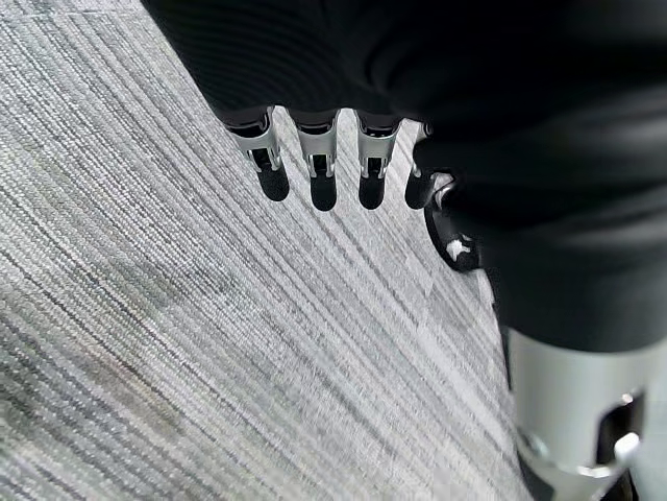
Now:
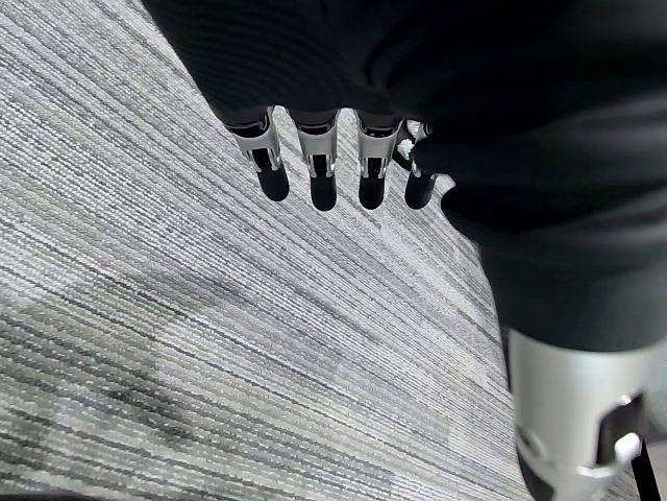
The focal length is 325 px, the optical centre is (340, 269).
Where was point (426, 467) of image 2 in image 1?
out of view
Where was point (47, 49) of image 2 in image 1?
[173, 129]
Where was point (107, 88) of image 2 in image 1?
[212, 168]
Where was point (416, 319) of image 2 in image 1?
[438, 436]
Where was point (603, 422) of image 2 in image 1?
on the gripper
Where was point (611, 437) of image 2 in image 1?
on the gripper
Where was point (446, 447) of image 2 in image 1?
out of view
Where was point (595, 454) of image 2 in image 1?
on the gripper
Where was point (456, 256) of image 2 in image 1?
[490, 369]
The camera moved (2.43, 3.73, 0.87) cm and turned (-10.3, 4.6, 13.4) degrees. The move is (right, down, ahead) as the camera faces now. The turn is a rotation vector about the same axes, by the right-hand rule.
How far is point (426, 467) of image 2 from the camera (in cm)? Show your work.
In image 1: out of view, so can't triangulate
Depth by eye ≈ 40.2 cm
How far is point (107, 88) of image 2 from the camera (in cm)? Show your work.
In image 1: (212, 168)
Lens distortion: small
With the camera's turn undone = (212, 168) rotated by (10.3, -4.6, -13.4) degrees = (141, 135)
Disparity in y = 135 − 88 = 47 px
Pixels from centre = 135 − 269 = -134 px
Depth = (focal length × move down − pixels from centre × move ahead) ÷ disparity = (325 × 3.73 − (-134) × 0.87) ÷ 47 = (1212.25 − (-116.58)) ÷ 47 = 1328.83 ÷ 47 = 28.3 cm
